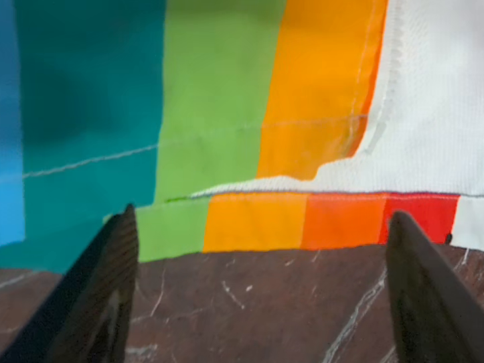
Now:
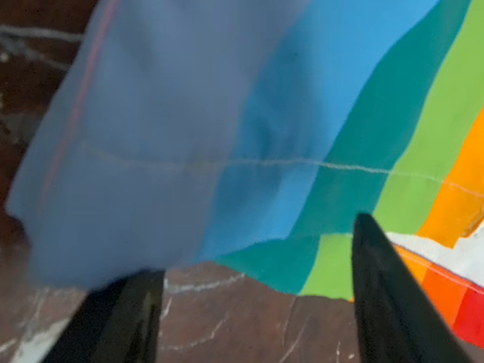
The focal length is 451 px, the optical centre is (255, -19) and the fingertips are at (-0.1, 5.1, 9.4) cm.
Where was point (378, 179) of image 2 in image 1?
[140, 157]
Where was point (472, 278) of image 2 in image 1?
[389, 189]
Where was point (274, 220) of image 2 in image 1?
out of view
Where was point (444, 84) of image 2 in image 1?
[191, 34]
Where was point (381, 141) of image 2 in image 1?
[113, 121]
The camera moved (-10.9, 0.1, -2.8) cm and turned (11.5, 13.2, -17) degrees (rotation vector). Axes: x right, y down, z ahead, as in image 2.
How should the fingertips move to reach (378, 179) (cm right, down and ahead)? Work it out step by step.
Match in image 1: (140, 157)
Lens distortion: small
Without the rotation = (140, 157) rotated by (-11.5, -13.2, 17) degrees = (-73, 228)
Disparity in x = -73 - 378 = -451 px
Pixels from centre = -73 - 255 = -328 px
Depth = (focal length * move right - pixels from centre * move ahead) / disparity = (451 * (-10.9) - (-328) * (-2.8)) / (-451) = (-4915.9 - 918.4) / (-451) = -5834.3 / (-451) = 12.9 cm
Right of the camera ≈ 3.5 cm
Down from the camera ≈ 5.3 cm
Offset = (right, down, depth) - fingertips = (3.5, 5.3, 12.9) - (-0.1, 5.1, 9.4) = (3.6, 0.2, 3.5) cm
Would the fingertips close on that exact spot? no
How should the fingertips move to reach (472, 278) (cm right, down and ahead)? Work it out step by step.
Match in image 1: (389, 189)
Lens distortion: small
Without the rotation = (389, 189) rotated by (-11.5, -13.2, 17) degrees = (206, 322)
Disparity in x = 206 - 472 = -266 px
Pixels from centre = 206 - 255 = -49 px
Depth = (focal length * move right - pixels from centre * move ahead) / disparity = (451 * (-10.9) - (-49) * (-2.8)) / (-266) = (-4915.9 - 137.2) / (-266) = -5053.1 / (-266) = 19.0 cm
Right of the camera ≈ 9.2 cm
Down from the camera ≈ 11.7 cm
Offset = (right, down, depth) - fingertips = (9.2, 11.7, 19.0) - (-0.1, 5.1, 9.4) = (9.3, 6.6, 9.6) cm
Would the fingertips close on that exact spot? no
